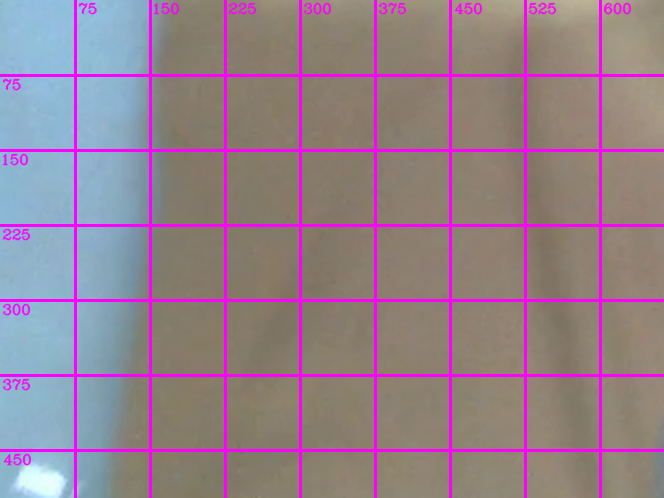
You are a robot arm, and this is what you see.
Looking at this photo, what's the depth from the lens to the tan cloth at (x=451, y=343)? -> 20.0 cm
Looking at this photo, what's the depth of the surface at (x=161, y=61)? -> 18.2 cm
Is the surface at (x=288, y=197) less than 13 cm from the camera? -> no
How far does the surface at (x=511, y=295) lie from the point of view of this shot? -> 19.8 cm
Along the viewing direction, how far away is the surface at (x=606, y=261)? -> 19.7 cm
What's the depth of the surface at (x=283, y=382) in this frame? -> 19.9 cm
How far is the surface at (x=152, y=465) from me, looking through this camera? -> 20.2 cm
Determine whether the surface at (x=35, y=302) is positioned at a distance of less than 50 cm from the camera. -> yes
